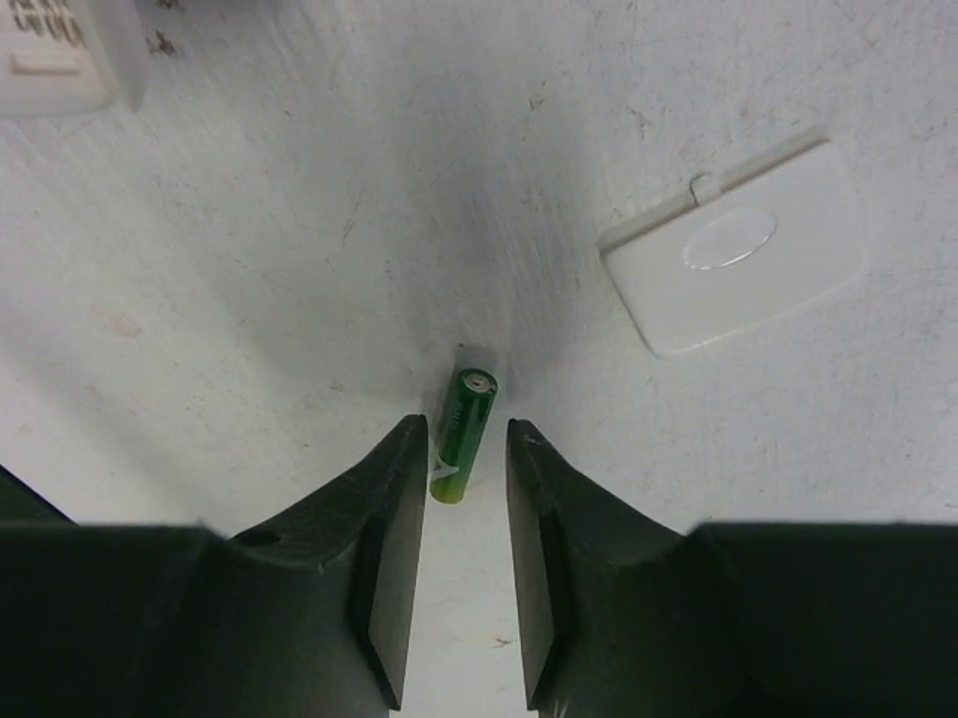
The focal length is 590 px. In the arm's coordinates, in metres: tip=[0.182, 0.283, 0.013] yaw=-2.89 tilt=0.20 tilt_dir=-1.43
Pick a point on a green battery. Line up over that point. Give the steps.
Green battery: at (473, 388)
Where the gripper would land: (464, 428)
Error right in the picture ≈ 0.002 m
Error up in the picture ≈ 0.013 m
Picture right, in the arm's axes = (cos(yaw), sin(yaw)) = (cos(-2.89), sin(-2.89)) = (-0.969, -0.249)
Picture up, in the arm's axes = (-sin(yaw), cos(yaw)) = (0.249, -0.969)
Move = error right · picture right + error up · picture up = 0.002 · (-0.969, -0.249) + 0.013 · (0.249, -0.969) = (0.001, -0.013) m
New position = tip + move = (0.182, 0.283) + (0.001, -0.013) = (0.183, 0.270) m
Distance to move = √(0.001² + (-0.013)²) = 0.013 m
Lined up already (within 0.02 m)? 0.013 < 0.02, so yes
